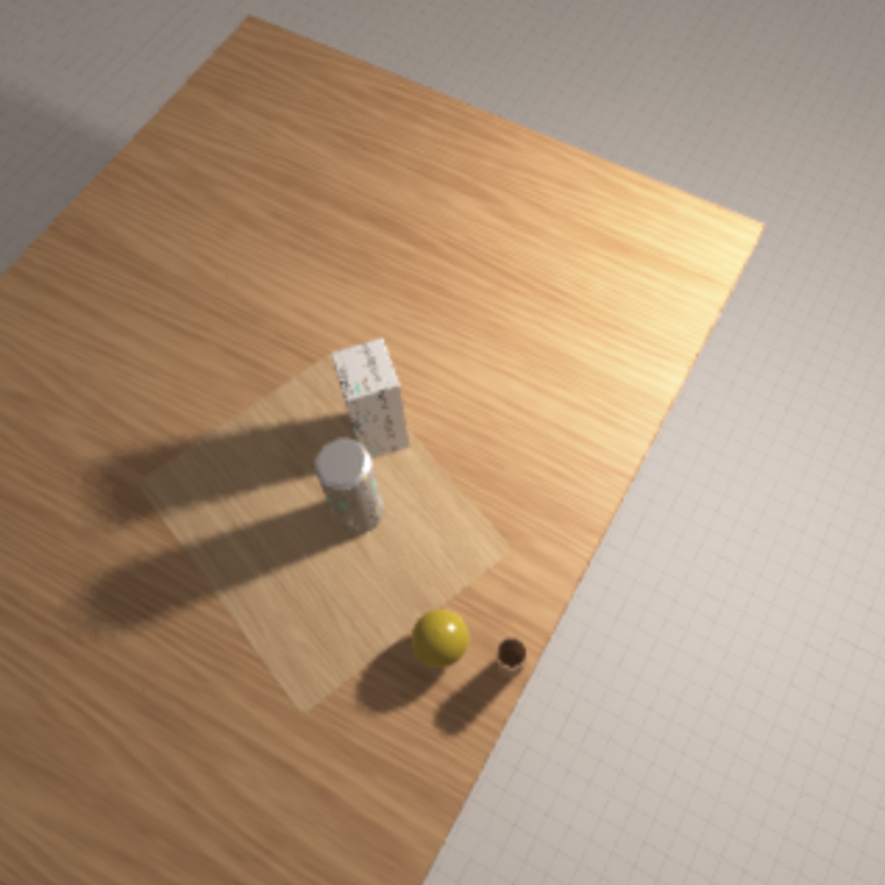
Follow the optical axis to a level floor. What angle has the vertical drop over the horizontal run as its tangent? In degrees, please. 64
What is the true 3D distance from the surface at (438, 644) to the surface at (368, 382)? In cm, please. 26.1
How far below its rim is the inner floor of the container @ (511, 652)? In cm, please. 4.8
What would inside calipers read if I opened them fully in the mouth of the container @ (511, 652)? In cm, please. 2.8
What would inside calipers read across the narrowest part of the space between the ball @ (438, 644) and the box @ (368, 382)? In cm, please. 19.3
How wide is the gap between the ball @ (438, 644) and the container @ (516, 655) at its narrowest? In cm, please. 2.9
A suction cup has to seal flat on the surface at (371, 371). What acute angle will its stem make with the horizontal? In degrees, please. 90
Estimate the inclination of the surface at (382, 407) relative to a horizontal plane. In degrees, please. 90
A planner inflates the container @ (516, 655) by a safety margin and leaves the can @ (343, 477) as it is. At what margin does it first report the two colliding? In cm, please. 18.7
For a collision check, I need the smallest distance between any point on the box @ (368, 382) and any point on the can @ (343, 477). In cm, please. 3.4
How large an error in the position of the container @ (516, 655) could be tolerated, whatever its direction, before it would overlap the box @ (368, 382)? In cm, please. 24.8
